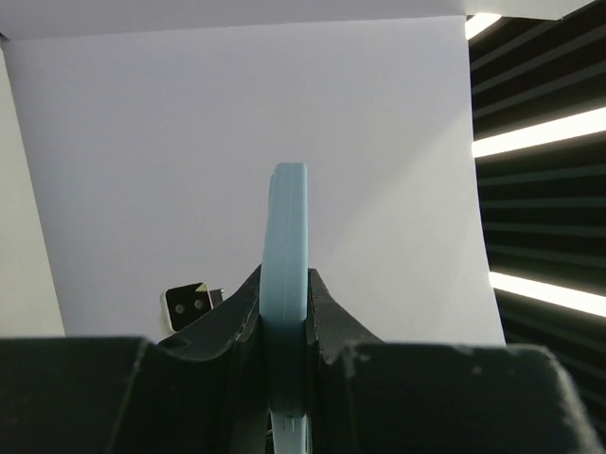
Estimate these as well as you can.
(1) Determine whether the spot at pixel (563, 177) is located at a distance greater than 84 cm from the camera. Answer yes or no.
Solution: Yes
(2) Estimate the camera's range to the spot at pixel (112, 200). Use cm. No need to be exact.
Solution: 69 cm, roughly.
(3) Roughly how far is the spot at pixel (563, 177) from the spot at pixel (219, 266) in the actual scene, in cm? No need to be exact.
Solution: Around 202 cm.
